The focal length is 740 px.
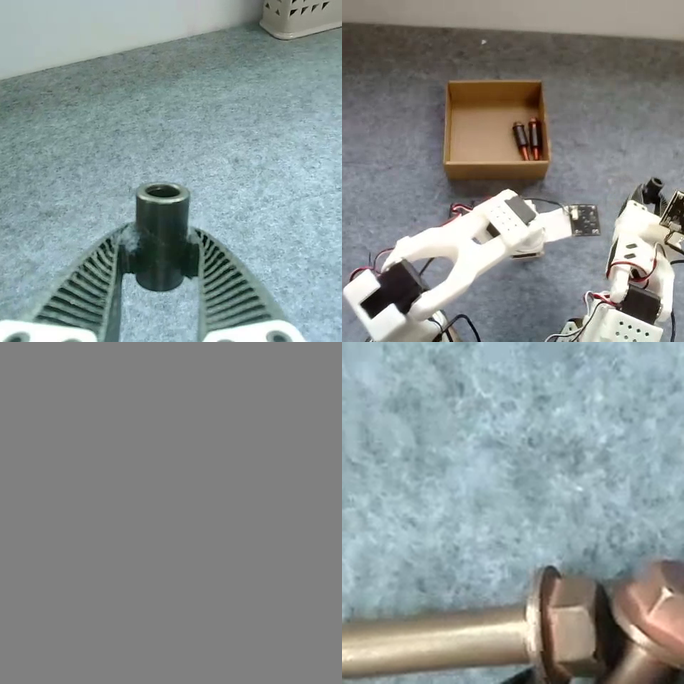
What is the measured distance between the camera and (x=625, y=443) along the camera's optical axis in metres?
0.12

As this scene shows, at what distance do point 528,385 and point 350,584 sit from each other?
46 mm

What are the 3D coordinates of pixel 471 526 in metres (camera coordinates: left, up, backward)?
(0.007, -0.002, -0.124)

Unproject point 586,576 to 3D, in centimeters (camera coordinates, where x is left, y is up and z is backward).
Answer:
(-1.2, -1.0, -12.1)

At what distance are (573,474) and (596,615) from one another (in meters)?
0.02

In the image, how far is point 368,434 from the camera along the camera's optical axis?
125 millimetres

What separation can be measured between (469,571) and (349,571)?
0.02 meters

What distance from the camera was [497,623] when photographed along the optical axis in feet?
0.38

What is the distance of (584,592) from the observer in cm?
11.2

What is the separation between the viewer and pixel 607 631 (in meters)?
0.12

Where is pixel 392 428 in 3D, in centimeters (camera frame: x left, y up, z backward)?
(1.9, 1.3, -12.4)

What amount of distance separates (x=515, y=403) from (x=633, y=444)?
20 mm

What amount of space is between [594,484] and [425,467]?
1.09 inches

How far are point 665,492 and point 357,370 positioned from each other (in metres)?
0.05

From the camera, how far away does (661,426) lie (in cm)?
11.4

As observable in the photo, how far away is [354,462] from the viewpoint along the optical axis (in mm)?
126

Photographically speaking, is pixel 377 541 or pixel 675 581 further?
pixel 377 541

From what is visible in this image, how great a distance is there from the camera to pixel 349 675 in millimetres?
127

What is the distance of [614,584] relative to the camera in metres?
0.12
